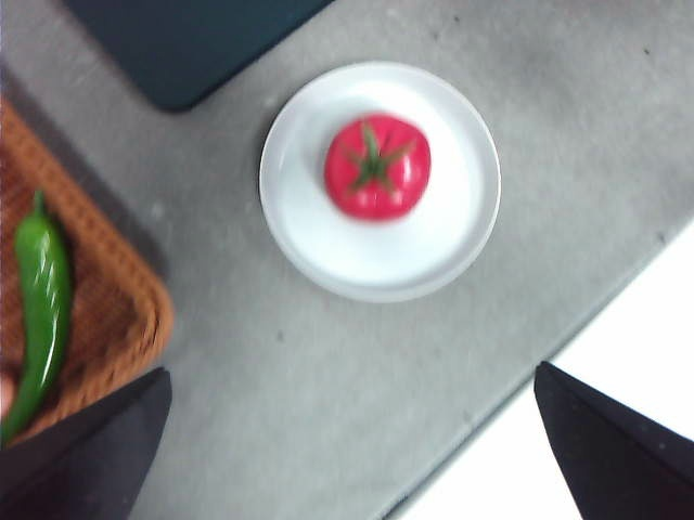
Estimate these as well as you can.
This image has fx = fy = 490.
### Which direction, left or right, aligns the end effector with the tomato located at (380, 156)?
Right.

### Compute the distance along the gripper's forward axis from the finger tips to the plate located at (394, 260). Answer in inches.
10.1 in.

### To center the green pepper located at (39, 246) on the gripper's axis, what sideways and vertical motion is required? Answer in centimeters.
Left 21.4 cm / down 3.7 cm.

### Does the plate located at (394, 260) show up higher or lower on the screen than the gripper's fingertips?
Higher.

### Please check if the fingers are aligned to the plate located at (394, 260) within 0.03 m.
No.

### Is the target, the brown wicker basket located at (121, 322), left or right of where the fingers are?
Left.

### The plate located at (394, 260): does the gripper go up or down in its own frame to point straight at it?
Down.

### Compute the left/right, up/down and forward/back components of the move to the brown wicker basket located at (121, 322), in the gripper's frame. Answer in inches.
Left 6.8 in / down 3.9 in / forward 8.6 in.

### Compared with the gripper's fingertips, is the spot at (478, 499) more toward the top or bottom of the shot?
Bottom.

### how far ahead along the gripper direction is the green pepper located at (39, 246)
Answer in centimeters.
21.1 cm.

